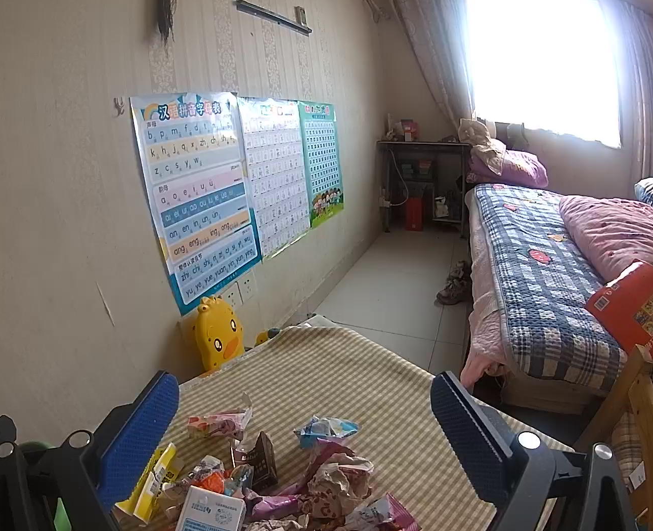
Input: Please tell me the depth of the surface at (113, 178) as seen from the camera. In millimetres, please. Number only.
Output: 547
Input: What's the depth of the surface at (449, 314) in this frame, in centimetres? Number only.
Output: 136.5
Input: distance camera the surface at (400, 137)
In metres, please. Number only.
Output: 2.421
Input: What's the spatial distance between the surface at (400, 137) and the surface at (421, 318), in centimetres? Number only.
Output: 169.3
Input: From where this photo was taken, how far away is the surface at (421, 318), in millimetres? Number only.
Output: 1375
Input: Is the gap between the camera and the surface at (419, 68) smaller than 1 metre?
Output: No
